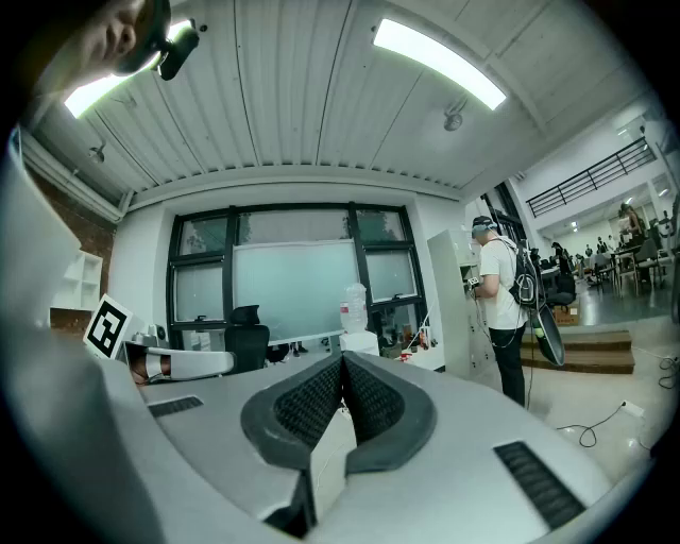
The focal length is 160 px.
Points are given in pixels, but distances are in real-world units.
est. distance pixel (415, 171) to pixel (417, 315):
2.29 m
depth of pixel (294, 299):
1.92 m
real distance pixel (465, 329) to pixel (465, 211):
2.45 m
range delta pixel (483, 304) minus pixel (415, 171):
-0.46 m
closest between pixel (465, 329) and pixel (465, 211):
pixel (465, 329)
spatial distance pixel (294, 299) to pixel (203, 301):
1.16 m
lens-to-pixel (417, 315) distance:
2.42 m
